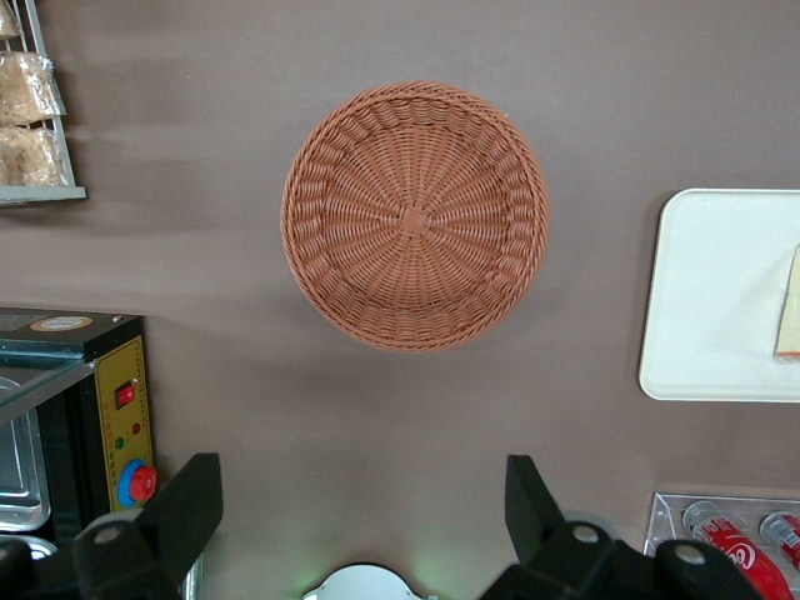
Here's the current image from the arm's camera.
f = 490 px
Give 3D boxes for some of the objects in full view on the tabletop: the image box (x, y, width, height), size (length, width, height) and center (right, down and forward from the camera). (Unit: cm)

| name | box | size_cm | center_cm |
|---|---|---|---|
| brown wicker basket | [281, 81, 268, 271] | [28.4, 28.2, 5.9] | [1.7, -8.8, 55.9] |

